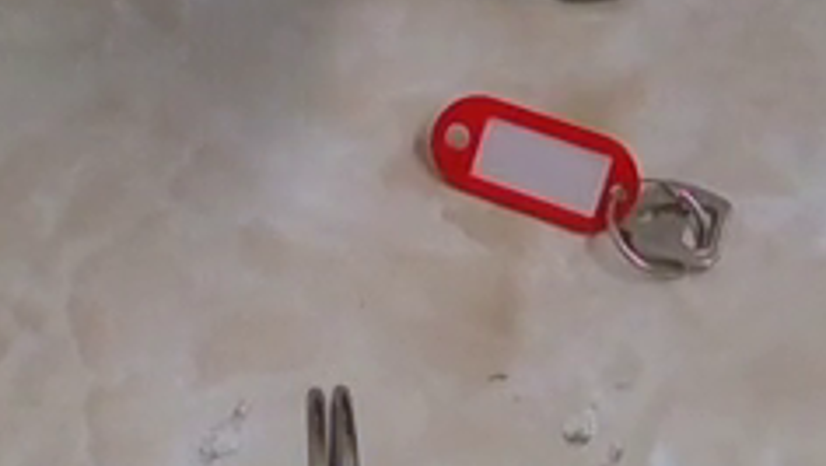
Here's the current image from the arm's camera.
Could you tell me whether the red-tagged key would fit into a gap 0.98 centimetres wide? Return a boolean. False
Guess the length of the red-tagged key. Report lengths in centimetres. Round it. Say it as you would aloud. Five centimetres.
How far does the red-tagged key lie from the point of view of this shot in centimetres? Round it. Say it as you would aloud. Thirty-one centimetres.
